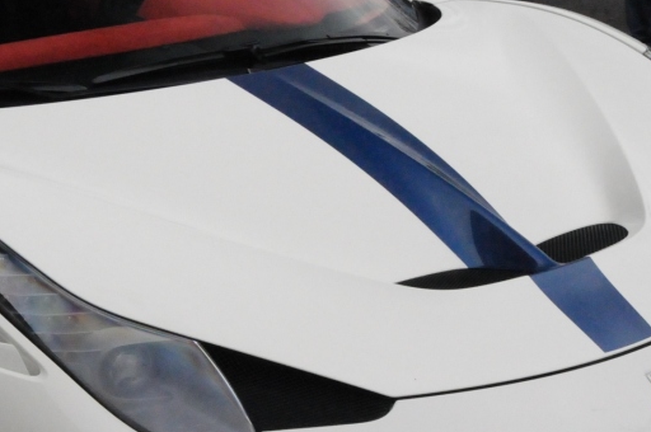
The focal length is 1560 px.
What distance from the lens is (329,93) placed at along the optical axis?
302 cm

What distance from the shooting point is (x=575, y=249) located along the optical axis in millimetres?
2688

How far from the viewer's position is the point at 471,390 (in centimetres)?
230

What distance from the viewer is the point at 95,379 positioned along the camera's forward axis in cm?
223

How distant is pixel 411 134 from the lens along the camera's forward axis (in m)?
2.94

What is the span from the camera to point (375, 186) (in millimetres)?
2731

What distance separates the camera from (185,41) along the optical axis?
3202 mm

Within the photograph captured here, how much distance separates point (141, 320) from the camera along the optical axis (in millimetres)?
2300
